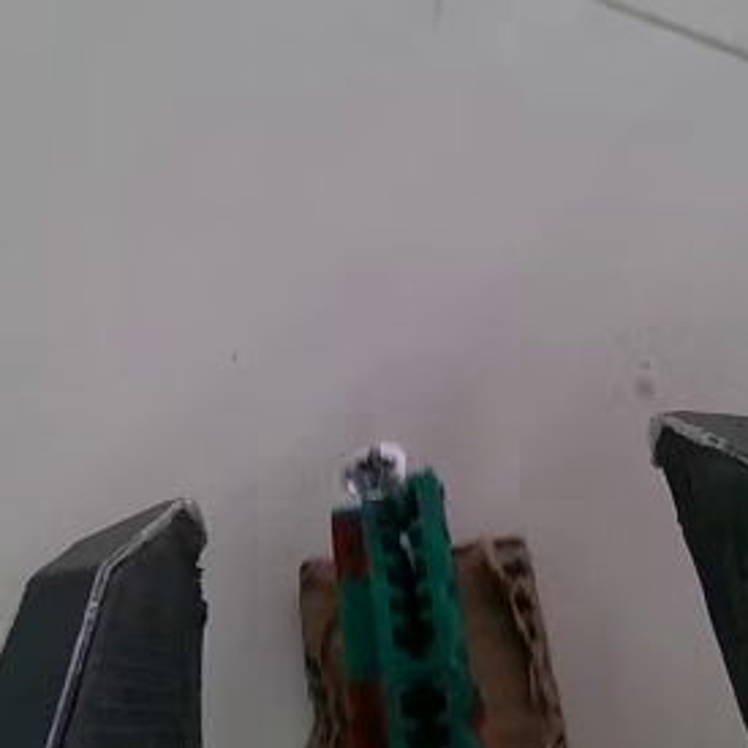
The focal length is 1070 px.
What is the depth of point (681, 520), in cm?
10.1
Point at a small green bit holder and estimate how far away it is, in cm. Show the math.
Position in the image: (414, 716)
Edge pixels: (349, 719), (476, 704)
Size in pixels = √((476 - 349)² + (719 - 704)²) = 128 px
Actual size ≈ 1.1 cm
Depth = focal length × actual size / size in pixels = 1070 × 1.1 / 128 = 9.2 cm
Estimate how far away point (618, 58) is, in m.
0.15
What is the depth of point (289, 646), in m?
0.10
